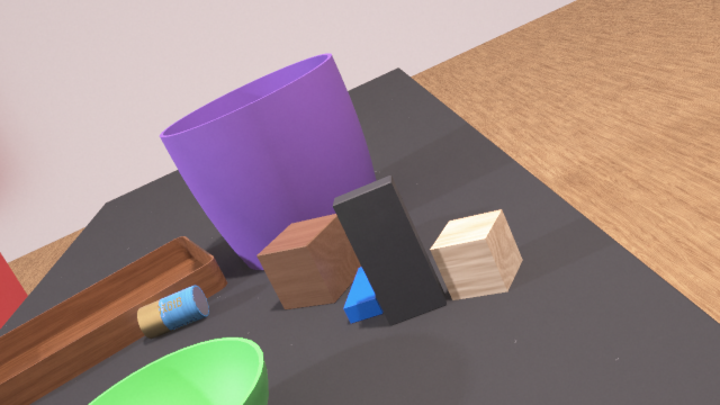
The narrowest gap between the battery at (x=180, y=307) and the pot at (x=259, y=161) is 6.3 centimeters.
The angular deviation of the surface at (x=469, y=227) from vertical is 90°.
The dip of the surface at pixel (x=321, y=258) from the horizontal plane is 90°.
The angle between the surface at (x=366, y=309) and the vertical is 0°.
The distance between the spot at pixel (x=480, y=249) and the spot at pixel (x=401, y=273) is 6.1 centimeters.
